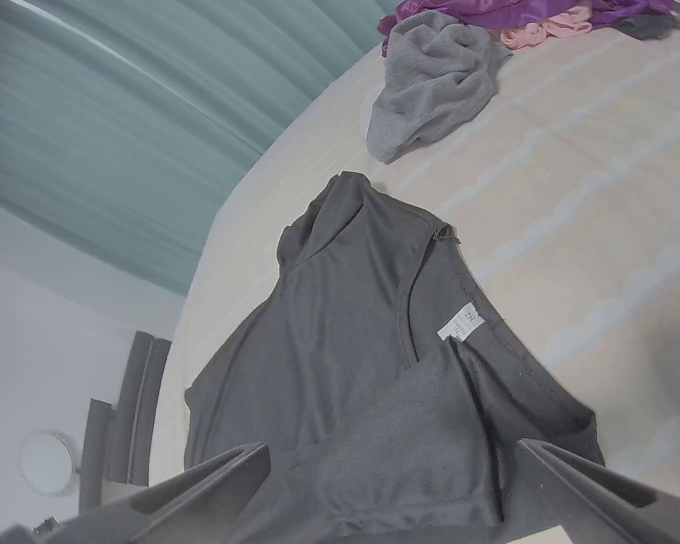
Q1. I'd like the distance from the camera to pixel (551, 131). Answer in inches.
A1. About 7.3 inches from the camera.

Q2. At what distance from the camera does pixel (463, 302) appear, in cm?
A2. Pixel (463, 302) sits about 17.9 centimetres away.

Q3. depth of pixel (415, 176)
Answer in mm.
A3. Depth: 296 millimetres.

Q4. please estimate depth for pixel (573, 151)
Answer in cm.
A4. 16.2 centimetres from the camera.

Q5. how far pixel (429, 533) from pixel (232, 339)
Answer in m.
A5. The distance is about 0.421 metres.

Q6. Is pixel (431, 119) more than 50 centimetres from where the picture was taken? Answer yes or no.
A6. No

